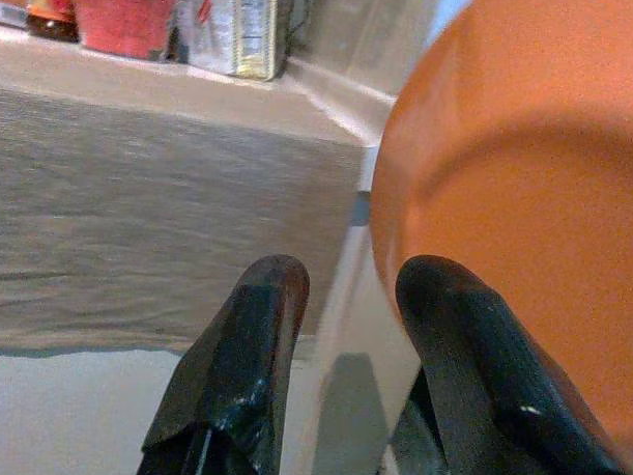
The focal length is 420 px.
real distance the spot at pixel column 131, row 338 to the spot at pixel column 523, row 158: 295 millimetres
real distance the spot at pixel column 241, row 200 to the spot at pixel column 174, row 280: 74 millimetres
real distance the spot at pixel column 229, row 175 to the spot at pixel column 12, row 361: 217 millimetres
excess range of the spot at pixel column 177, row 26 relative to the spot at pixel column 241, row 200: 270 millimetres
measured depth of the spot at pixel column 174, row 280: 289 millimetres
